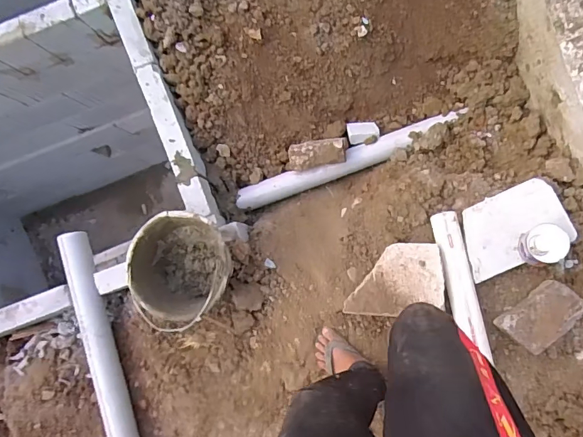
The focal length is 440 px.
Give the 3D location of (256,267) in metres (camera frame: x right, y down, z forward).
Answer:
(-0.102, 0.153, 1.375)

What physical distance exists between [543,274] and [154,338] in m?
1.18

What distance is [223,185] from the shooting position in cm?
153.0

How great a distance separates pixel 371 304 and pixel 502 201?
44.0cm

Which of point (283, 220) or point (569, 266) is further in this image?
point (283, 220)

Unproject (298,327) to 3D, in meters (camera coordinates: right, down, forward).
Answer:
(0.024, 0.309, 1.230)

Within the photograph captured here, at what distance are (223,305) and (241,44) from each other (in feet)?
2.63

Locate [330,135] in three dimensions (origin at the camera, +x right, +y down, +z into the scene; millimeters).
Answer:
(137, -279, 1479)

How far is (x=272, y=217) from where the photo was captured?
5.059 ft

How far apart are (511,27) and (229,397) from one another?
1378 mm

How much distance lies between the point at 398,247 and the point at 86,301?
3.204 feet

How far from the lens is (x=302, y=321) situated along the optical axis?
123.0 cm

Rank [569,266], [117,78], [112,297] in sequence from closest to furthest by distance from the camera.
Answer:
[569,266]
[112,297]
[117,78]

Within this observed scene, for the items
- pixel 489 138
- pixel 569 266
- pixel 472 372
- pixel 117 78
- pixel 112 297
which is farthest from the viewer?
pixel 117 78

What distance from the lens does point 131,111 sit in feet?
7.30

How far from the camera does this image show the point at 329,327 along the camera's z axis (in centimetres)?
118.5

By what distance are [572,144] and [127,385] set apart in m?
1.52

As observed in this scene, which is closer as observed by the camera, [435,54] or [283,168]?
[435,54]

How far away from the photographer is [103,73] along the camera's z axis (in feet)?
6.27

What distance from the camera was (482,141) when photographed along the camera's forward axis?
1289 mm

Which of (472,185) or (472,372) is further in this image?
(472,185)

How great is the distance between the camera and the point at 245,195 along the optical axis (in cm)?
152.1

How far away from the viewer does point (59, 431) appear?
1.41m
